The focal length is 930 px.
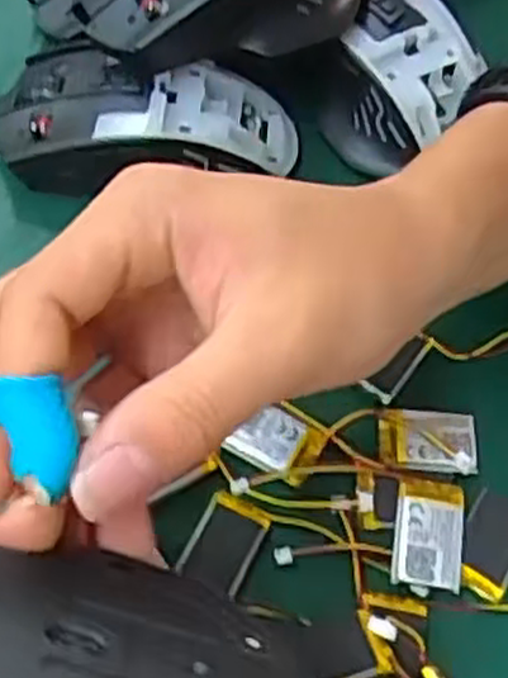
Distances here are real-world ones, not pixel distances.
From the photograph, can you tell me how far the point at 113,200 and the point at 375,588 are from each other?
15.5 cm

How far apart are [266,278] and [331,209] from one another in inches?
1.24

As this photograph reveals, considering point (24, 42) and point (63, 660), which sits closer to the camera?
point (63, 660)

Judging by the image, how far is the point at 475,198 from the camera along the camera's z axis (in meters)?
0.268

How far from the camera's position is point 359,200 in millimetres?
247

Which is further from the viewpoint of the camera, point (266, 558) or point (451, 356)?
point (451, 356)

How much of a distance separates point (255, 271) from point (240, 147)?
0.141 m

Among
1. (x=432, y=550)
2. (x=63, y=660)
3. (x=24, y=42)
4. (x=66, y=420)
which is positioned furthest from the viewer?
(x=24, y=42)

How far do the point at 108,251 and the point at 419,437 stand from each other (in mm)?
142

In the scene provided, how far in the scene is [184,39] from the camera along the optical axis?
333 millimetres

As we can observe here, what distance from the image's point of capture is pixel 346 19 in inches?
14.27

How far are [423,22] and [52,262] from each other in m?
0.224

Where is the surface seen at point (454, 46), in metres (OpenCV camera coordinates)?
(0.081, -0.118, 0.372)

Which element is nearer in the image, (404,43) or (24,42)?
(404,43)

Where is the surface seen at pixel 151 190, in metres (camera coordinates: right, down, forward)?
(-0.025, -0.037, 0.227)

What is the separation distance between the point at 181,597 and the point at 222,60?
0.713 feet

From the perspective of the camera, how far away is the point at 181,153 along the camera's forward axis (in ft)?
1.116

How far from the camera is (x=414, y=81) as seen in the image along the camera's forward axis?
1.194 ft

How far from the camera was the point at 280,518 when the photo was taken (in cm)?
30.4

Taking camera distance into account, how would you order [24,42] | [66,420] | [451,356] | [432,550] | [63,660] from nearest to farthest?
[63,660] → [66,420] → [432,550] → [451,356] → [24,42]

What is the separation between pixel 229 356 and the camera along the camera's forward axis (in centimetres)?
21.3

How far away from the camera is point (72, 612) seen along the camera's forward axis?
19.4cm

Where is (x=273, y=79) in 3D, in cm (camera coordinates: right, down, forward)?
(0.7, -10.2, 36.1)
